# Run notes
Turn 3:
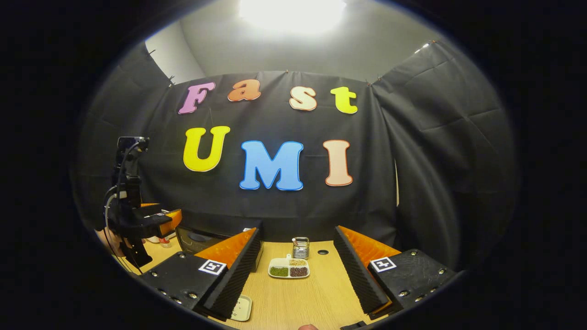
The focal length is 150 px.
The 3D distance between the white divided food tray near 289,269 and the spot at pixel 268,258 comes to 13 centimeters.
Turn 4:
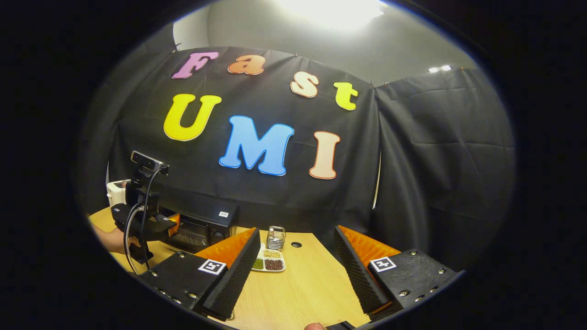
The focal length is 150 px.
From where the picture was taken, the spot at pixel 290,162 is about 72 centimeters away.
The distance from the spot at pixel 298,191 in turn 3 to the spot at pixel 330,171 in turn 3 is 21 centimeters.
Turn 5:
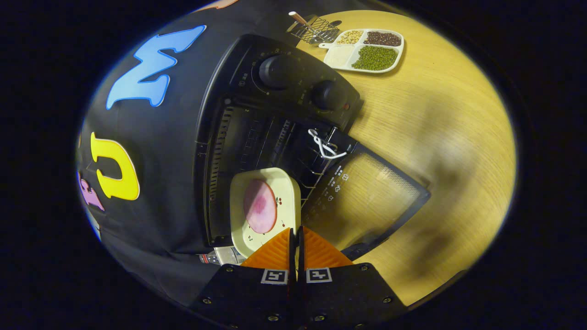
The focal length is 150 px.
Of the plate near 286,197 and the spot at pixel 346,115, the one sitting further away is the spot at pixel 346,115.
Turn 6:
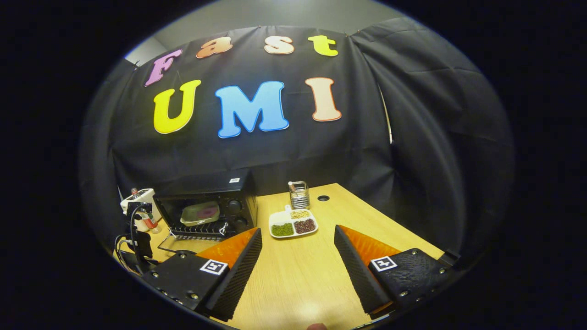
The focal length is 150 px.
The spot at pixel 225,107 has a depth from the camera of 57 centimeters.
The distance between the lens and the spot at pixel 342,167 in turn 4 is 79 centimeters.
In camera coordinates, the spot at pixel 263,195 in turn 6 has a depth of 70 centimeters.
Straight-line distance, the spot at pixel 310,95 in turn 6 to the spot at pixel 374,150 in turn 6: 48 centimeters.
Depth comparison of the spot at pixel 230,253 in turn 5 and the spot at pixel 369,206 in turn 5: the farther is the spot at pixel 230,253 in turn 5.
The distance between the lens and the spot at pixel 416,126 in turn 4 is 62 centimeters.
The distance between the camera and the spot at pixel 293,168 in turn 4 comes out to 72 centimeters.
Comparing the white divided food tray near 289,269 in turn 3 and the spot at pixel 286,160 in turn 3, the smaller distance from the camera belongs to the white divided food tray near 289,269 in turn 3.
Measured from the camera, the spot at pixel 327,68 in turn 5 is 12 centimeters away.
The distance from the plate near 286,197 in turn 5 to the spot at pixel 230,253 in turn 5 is 32 centimeters.
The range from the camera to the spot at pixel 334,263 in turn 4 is 45 centimeters.
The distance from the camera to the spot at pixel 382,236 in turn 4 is 67 centimeters.
